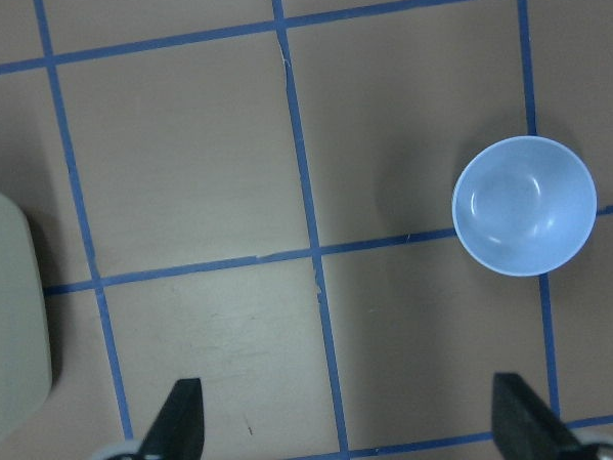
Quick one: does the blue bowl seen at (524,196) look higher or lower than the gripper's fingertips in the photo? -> higher
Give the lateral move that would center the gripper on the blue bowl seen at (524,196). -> 0.209m right
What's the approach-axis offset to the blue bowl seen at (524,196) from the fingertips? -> ~0.338m
